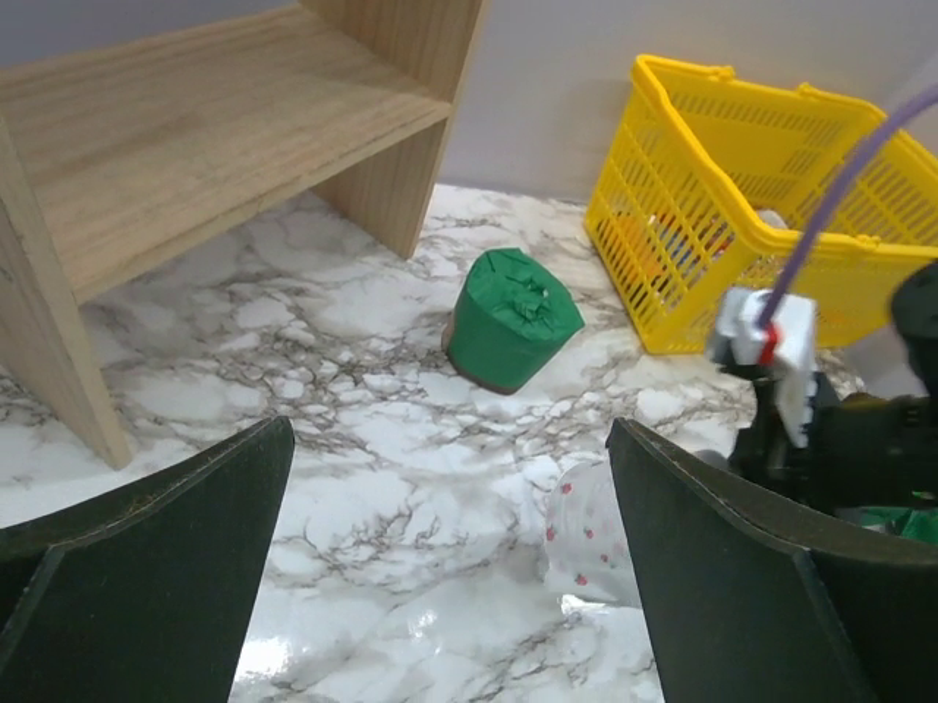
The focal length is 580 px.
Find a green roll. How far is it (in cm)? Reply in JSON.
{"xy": [509, 317], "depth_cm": 54.5}
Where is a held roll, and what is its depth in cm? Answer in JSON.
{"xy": [594, 535], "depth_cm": 39.1}
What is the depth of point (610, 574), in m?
0.39
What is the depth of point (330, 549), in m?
0.48
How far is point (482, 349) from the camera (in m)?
0.58
